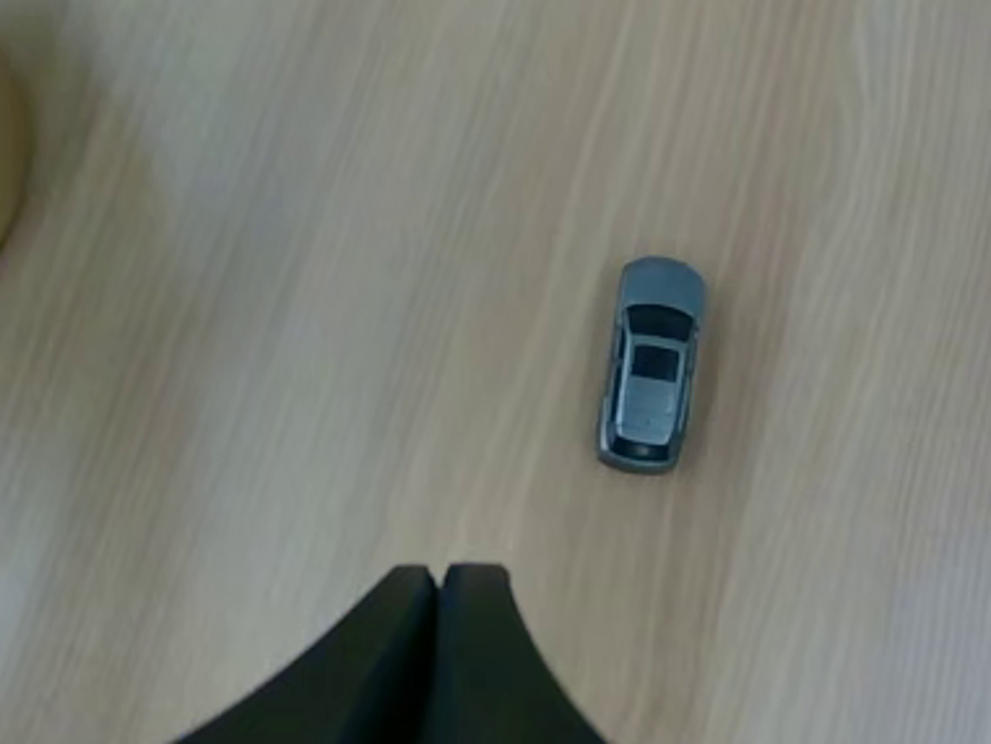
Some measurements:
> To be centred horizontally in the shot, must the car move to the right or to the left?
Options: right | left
left
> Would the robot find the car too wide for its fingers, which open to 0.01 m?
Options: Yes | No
Yes
